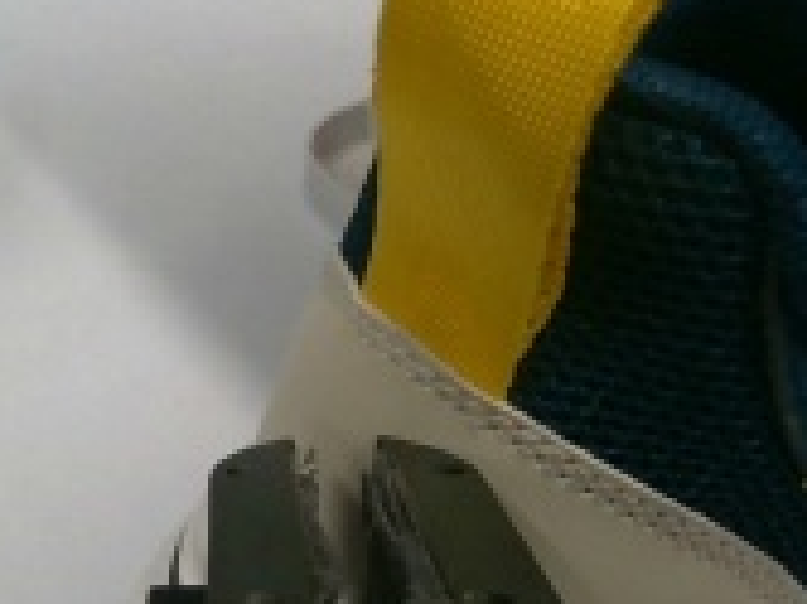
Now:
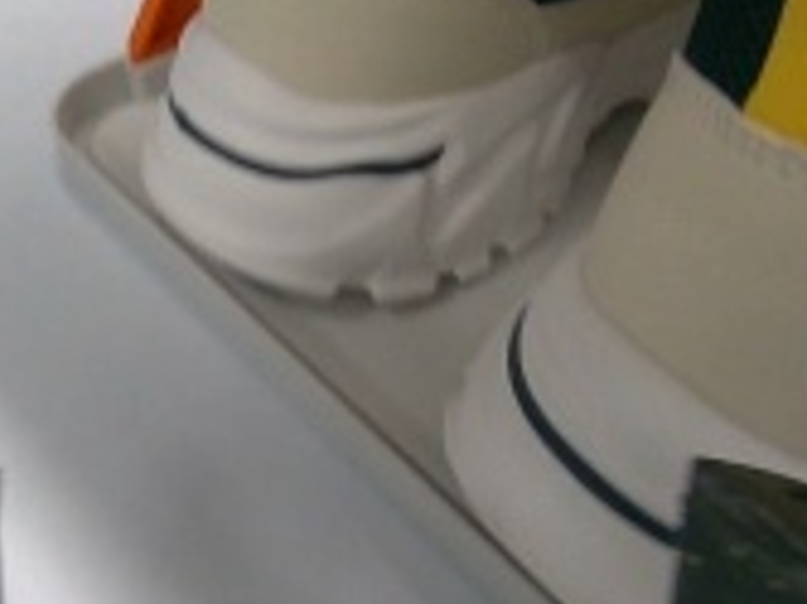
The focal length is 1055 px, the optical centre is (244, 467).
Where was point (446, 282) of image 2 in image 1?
hidden
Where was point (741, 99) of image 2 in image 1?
moved
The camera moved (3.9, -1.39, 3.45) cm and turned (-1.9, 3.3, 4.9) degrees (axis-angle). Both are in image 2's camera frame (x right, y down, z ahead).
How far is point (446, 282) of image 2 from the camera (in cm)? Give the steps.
In image 1: hidden, so can't triangulate
Depth: about 21.9 cm
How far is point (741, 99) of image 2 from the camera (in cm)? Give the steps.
In image 1: it moved, so can't triangulate
Depth: about 12.3 cm
